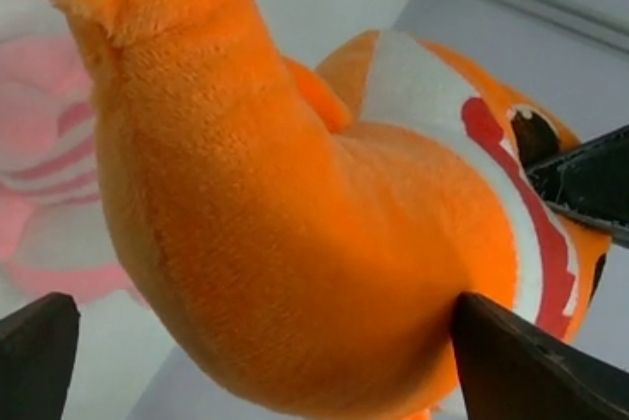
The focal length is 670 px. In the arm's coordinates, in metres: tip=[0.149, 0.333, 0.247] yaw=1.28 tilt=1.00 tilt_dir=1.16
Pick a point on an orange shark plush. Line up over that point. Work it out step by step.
Orange shark plush: pixel (304, 220)
Going straight down, the gripper lands at: (262, 304)
Gap right in the picture ≈ 0.003 m
Gap up in the picture ≈ 0.036 m
Picture right, in the arm's axes = (cos(yaw), sin(yaw)) = (cos(1.28), sin(1.28)) = (0.287, 0.958)
Picture up, in the arm's axes = (-sin(yaw), cos(yaw)) = (-0.958, 0.287)
Move = gap right · picture right + gap up · picture up = 0.003 · (0.287, 0.958) + 0.036 · (-0.958, 0.287) = (-0.034, 0.013) m
New position = tip + move = (0.149, 0.333) + (-0.034, 0.013) = (0.115, 0.346) m
Distance to move = √((-0.034)² + 0.013²) = 0.036 m
Lined up before the move (within 0.02 m)? 0.036 ≥ 0.02, so no
